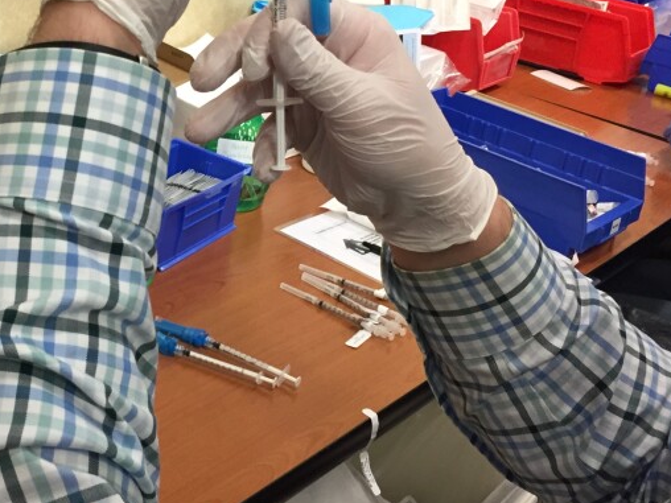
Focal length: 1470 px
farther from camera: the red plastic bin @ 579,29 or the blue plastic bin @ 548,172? the red plastic bin
